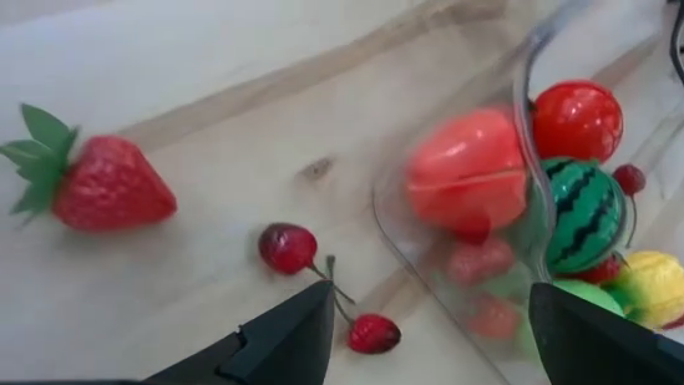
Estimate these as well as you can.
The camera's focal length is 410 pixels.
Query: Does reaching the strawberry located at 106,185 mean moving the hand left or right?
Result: left
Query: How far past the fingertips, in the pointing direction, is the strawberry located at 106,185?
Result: approximately 0.8 inches
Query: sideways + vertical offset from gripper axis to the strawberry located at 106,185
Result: left 3.8 inches, up 1.0 inches
